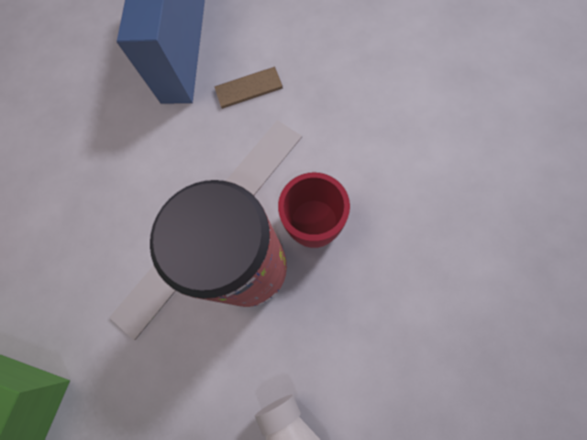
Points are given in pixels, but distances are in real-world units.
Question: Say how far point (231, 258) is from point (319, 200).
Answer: 5.7in

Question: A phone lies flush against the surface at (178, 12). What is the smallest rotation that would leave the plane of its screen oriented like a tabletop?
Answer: 90°

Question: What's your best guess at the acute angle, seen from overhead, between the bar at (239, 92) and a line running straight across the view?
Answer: 19°

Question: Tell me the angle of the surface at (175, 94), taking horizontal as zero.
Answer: 90°

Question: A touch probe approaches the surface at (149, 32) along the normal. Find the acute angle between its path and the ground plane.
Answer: 90°

